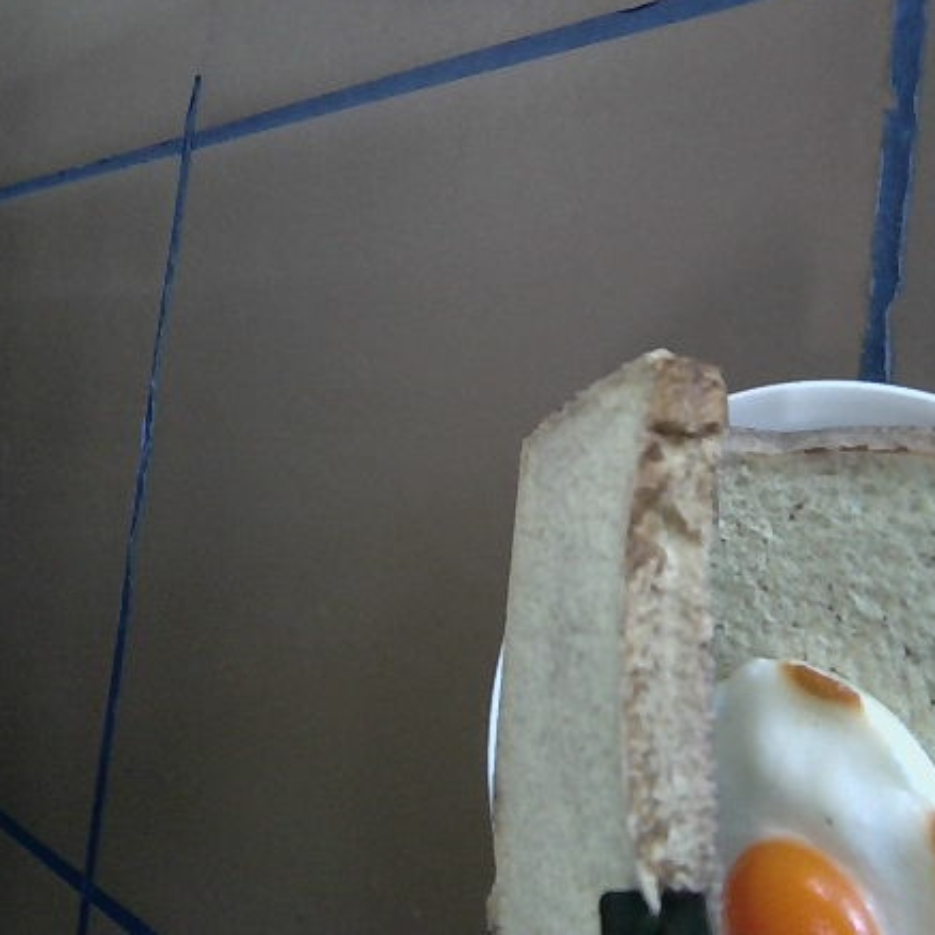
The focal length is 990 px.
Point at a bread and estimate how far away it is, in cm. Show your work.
Location: (604, 794)
Opposite edges: (602, 893), (612, 375)
Size in the image = sqrt((612 - 602)^2 + (893 - 375)^2) = 518 px
Real size ≈ 7.4 cm
Distance = focal length * real size / size in the image = 990 * 7.4 / 518 = 14.1 cm
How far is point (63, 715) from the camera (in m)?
0.558
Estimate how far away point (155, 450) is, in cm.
52.4
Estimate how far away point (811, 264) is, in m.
0.285
